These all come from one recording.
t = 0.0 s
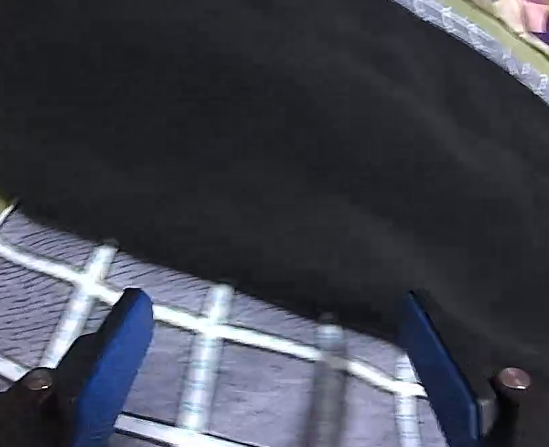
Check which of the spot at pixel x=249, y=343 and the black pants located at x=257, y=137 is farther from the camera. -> The black pants located at x=257, y=137 is further away.
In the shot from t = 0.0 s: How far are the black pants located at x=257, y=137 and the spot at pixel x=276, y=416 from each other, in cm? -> I'd say 10.8 cm.
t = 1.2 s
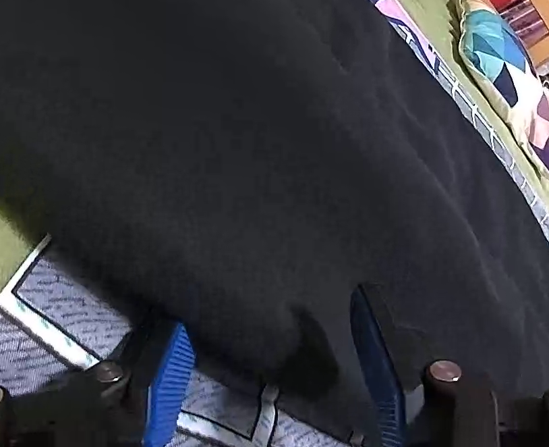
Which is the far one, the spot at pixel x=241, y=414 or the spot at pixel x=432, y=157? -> The spot at pixel x=432, y=157 is the farther one.
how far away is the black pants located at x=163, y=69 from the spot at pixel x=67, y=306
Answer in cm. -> Approximately 7.0 cm.
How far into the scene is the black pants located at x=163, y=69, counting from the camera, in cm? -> It's 11.1 cm away.
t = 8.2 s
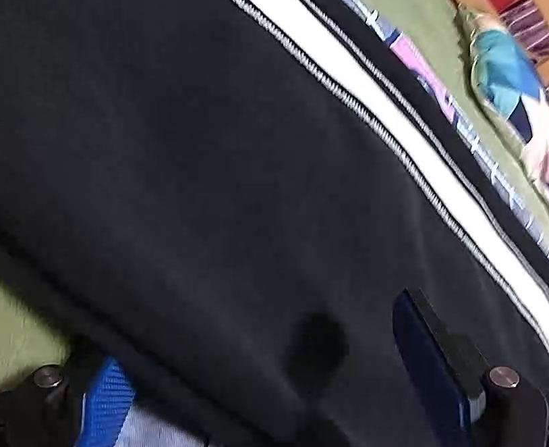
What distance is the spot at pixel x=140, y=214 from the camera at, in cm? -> Around 10.1 cm.
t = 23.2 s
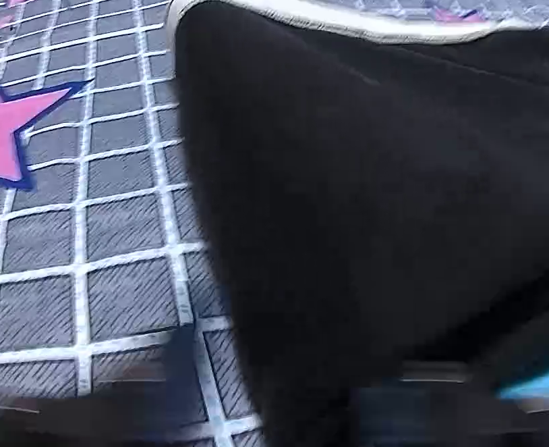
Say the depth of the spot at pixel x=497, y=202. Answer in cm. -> It's about 14.8 cm away.
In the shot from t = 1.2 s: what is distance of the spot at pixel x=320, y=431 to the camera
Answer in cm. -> I'd estimate 12.4 cm.
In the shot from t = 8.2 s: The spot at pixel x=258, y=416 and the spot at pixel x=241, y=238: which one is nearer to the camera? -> The spot at pixel x=258, y=416 is the nearer one.
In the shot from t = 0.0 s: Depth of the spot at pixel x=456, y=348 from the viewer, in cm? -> Approximately 8.6 cm.
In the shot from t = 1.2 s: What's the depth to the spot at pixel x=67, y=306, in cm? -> 8.8 cm.
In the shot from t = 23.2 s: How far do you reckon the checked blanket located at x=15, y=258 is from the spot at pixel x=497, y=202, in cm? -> Roughly 21.0 cm.
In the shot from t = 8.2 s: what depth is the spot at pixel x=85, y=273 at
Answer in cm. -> It's roughly 8.5 cm from the lens.
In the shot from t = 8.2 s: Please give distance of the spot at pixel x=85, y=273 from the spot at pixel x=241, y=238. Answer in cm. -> Just about 5.1 cm.
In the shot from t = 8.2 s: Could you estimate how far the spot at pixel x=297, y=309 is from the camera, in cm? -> Depth: 12.9 cm.
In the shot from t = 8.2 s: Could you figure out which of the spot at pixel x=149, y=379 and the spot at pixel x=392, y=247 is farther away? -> The spot at pixel x=392, y=247.
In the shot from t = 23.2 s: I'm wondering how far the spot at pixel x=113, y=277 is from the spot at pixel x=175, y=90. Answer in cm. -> About 14.9 cm apart.
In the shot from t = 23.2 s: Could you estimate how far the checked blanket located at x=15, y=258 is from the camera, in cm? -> The camera is 16.5 cm from the checked blanket located at x=15, y=258.
